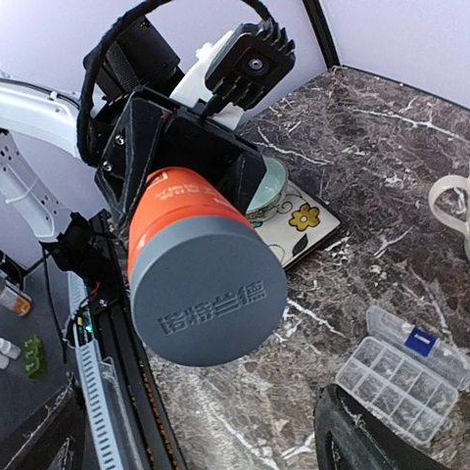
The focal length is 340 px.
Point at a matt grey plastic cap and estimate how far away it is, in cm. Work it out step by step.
Location: (211, 286)
Edge pixels: (131, 291), (286, 291)
Apparent size = 286 − 131 = 155 px
Actual size ≈ 5.0 cm
Depth = focal length × actual size / apparent size = 340 × 5.0 / 155 = 11.0 cm
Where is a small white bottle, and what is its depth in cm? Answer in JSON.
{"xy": [4, 347], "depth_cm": 59.1}
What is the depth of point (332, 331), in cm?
36.8
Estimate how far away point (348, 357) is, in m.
0.34
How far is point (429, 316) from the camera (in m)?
0.31
